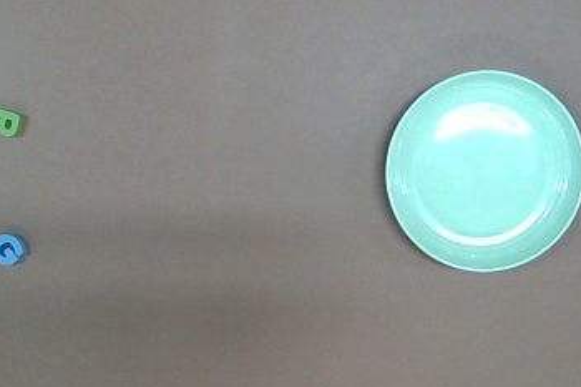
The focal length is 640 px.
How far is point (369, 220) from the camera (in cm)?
65.5
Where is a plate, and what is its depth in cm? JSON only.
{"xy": [487, 150], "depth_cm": 64.6}
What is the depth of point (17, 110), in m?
0.642
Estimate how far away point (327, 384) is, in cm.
66.9
